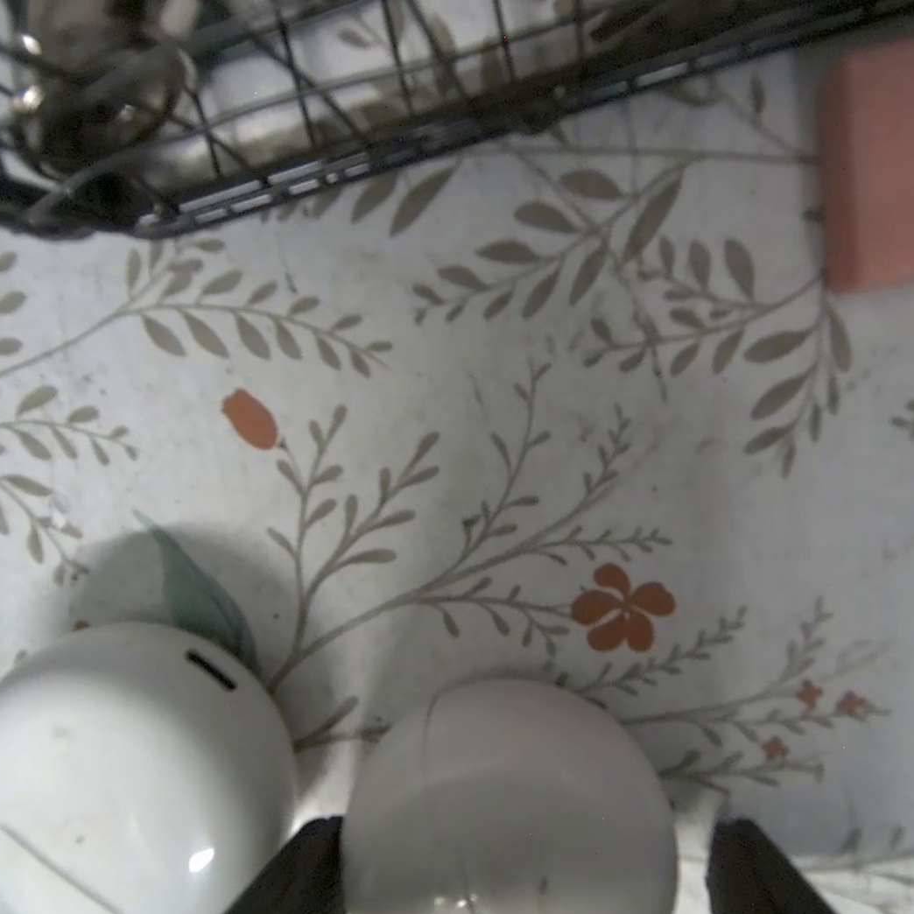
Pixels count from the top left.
Input: Should the loose white case seen at (130, 791) go left or right, in this view, to end up in line with the gripper?
(A) right (B) left
Output: A
Input: up or down in the image to move the gripper away from the loose white case seen at (130, 791)?
(A) down (B) up
Output: A
